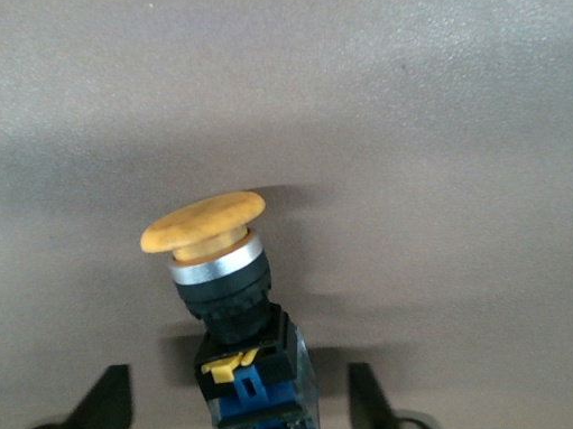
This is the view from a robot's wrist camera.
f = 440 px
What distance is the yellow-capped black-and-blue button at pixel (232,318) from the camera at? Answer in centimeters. It's roughly 12.6 cm from the lens.
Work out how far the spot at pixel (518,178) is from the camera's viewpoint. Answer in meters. Roughly 0.142 m.
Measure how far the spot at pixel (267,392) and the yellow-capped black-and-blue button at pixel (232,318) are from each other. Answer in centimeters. 2.5 cm
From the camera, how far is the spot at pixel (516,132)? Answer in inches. 5.5 in.
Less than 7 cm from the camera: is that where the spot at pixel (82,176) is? no
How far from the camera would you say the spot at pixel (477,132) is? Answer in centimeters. 13.9 cm, roughly.
